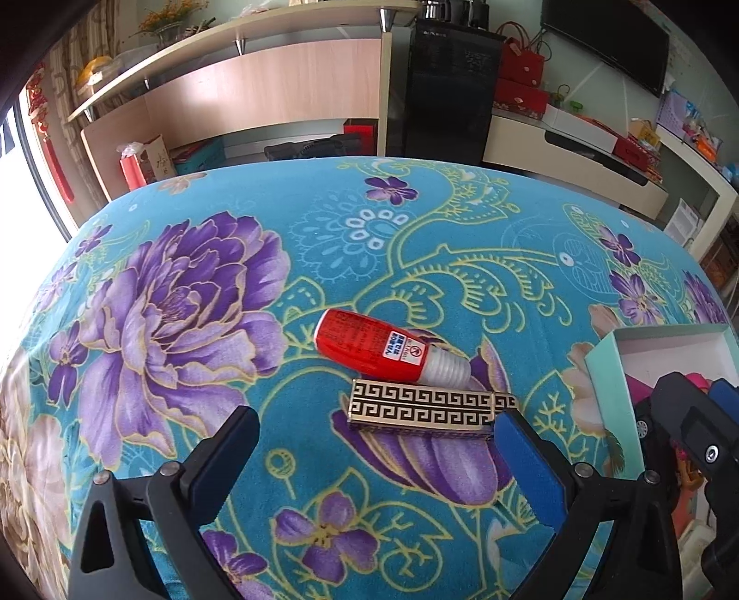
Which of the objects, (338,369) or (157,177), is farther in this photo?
(157,177)

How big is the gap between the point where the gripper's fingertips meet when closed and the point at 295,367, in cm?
4.2

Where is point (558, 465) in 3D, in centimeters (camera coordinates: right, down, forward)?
(5.6, 4.3, 6.5)

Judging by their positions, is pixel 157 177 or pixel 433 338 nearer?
pixel 433 338

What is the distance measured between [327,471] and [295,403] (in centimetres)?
3.6

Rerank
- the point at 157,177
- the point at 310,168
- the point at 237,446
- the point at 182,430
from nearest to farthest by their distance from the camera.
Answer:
1. the point at 237,446
2. the point at 182,430
3. the point at 310,168
4. the point at 157,177

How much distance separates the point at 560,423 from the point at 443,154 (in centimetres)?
116.0

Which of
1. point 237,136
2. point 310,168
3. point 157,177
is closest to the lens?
point 310,168

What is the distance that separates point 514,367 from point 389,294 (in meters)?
0.08

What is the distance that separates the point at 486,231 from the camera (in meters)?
0.20

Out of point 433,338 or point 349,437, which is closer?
point 349,437

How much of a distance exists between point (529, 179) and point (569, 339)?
8.26 inches

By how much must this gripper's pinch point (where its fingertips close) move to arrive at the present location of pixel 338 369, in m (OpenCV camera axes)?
(-0.018, -0.013, 0.008)

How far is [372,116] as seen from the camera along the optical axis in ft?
3.31

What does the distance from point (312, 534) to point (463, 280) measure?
0.534 feet

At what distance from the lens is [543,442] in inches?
3.07

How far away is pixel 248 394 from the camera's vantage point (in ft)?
0.42

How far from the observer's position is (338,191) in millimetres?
219

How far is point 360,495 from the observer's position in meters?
0.11

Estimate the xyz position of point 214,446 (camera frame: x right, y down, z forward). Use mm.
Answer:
(-52, 39, 75)

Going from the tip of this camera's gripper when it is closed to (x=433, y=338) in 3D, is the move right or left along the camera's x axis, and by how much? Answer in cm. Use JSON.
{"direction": "right", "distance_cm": 3.2}

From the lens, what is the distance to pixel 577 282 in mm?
177

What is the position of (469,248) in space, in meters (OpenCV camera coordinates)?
(0.067, -0.055, 0.187)

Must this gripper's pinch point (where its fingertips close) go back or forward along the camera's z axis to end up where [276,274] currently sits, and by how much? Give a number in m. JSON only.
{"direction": "forward", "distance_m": 0.040}

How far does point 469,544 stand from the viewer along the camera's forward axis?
91 mm

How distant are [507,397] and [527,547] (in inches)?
3.05

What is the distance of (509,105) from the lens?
88.8cm
